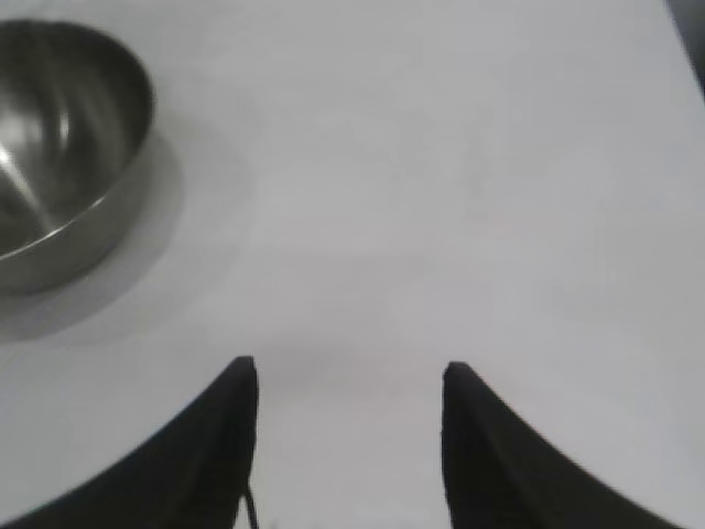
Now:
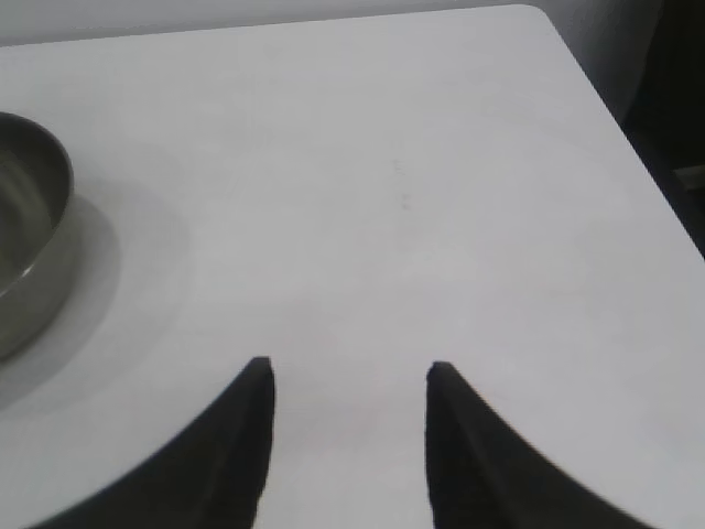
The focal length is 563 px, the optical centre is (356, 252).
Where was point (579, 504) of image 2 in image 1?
on the gripper
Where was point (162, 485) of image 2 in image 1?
on the gripper
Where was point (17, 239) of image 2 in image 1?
[88, 162]
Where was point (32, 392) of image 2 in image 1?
[82, 320]
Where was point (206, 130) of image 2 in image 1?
[290, 82]
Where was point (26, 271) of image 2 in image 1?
[96, 202]
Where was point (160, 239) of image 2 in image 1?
[227, 188]
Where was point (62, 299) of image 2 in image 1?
[124, 232]
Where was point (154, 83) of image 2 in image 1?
[246, 23]
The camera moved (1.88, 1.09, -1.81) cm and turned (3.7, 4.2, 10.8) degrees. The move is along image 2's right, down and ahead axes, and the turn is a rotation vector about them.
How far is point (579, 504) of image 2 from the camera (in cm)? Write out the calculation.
Same point in image 1: it moves with the camera, so can't triangulate
Estimated depth: about 7.3 cm
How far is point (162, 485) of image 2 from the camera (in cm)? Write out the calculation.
Same point in image 1: it moves with the camera, so can't triangulate
Estimated depth: about 7.4 cm
